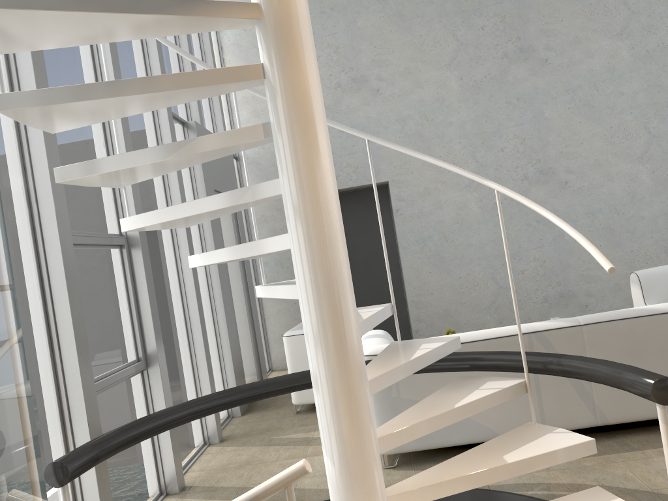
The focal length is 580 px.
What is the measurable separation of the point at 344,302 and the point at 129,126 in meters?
2.68

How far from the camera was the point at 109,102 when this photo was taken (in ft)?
6.61

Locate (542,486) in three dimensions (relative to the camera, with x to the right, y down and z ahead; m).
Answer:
(1.03, 1.17, 2.86)

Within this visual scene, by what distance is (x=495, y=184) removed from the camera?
261 centimetres

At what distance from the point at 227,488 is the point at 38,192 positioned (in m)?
2.03

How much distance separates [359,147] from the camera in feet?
23.4

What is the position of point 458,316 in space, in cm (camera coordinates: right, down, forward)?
(151, 81, 704)

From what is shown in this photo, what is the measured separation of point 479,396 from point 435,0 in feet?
19.4

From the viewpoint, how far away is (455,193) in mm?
7042

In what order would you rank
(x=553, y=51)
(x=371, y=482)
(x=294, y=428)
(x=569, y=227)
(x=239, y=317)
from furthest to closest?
1. (x=553, y=51)
2. (x=239, y=317)
3. (x=294, y=428)
4. (x=569, y=227)
5. (x=371, y=482)

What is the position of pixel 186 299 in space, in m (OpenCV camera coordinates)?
(-1.14, 0.38, 4.48)

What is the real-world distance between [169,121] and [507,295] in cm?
448

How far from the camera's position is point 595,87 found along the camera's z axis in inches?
273

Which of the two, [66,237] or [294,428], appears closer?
[66,237]

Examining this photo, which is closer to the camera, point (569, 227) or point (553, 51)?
point (569, 227)

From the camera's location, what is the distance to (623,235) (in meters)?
6.90

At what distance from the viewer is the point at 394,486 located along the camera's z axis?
2.17 metres

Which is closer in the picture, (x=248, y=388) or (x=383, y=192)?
(x=248, y=388)

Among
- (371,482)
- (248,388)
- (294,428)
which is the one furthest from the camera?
(294,428)

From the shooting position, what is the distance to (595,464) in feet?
9.92

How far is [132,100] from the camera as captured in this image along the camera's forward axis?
6.69 feet

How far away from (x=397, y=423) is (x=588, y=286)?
545cm

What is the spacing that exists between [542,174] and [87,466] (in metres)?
6.12
